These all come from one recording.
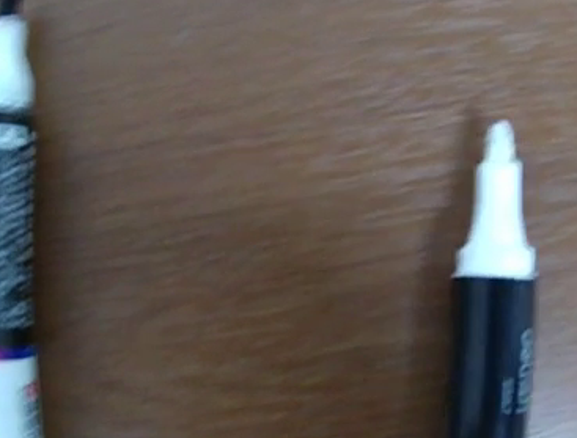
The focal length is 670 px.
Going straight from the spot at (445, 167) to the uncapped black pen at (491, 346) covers 0.033m.
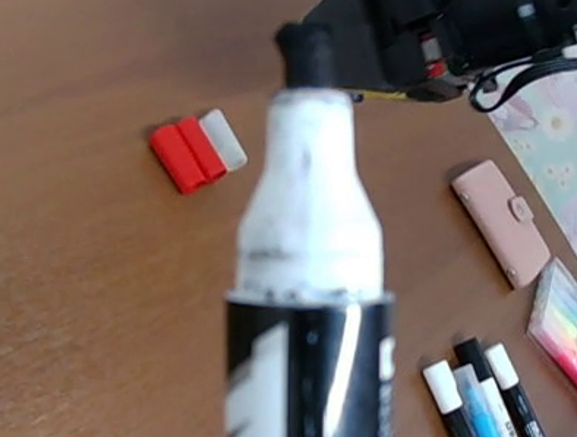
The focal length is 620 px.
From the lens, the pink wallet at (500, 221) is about 0.495m away.
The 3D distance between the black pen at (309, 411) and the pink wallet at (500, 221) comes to 0.480m.
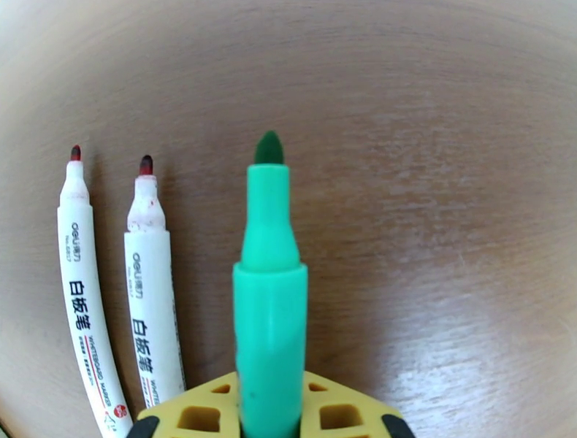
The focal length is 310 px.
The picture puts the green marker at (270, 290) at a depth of 0.049m.
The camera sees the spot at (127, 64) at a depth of 0.104m.
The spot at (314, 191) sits 0.093m from the camera.
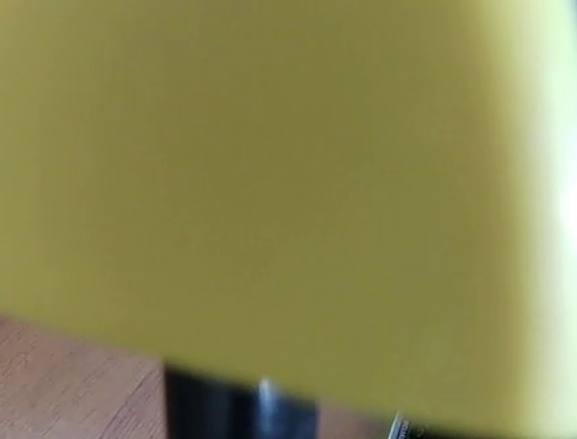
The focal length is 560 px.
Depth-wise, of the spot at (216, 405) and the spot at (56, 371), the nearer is the spot at (216, 405).
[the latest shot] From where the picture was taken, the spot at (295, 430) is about 0.049m away.
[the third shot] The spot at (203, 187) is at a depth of 0.097m.
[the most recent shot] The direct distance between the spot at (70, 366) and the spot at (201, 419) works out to 0.206m.
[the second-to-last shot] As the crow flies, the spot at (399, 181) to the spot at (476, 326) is 0.056m.
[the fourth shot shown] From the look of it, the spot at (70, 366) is 0.228m from the camera.
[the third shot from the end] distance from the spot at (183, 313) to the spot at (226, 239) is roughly 0.055m
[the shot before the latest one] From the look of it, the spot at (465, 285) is 0.085m from the camera.
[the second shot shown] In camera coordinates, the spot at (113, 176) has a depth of 0.319m.
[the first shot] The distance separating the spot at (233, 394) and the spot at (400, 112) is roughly 0.059m.
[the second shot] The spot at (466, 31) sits 0.258m from the camera.
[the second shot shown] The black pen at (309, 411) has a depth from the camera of 0.047m.
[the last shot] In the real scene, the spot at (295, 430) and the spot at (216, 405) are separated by 0.008m, point to point.
